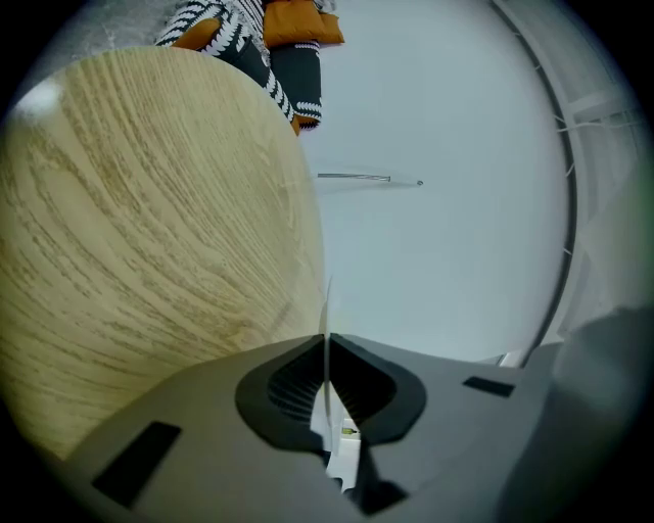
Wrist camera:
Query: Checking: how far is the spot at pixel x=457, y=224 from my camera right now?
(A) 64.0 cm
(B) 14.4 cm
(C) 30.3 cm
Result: (A) 64.0 cm
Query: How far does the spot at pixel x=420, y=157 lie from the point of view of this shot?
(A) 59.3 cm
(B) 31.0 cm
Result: (A) 59.3 cm
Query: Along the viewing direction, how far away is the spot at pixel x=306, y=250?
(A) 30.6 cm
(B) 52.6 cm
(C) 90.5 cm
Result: (A) 30.6 cm
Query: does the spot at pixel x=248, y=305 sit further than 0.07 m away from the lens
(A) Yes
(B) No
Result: (A) Yes
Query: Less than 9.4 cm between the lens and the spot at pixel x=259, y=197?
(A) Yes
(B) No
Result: (B) No
